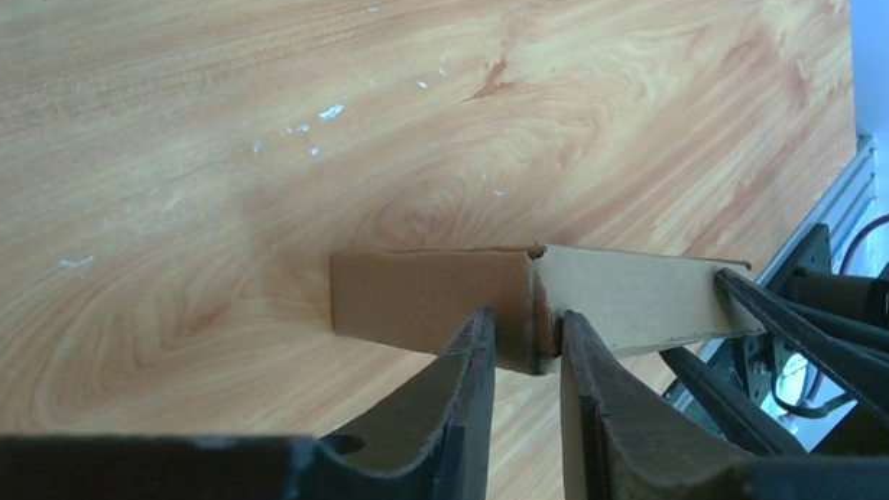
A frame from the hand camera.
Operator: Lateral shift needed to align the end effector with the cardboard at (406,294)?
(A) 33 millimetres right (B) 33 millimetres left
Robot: (B) 33 millimetres left
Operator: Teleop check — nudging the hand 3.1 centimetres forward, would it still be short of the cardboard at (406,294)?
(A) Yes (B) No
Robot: (B) No
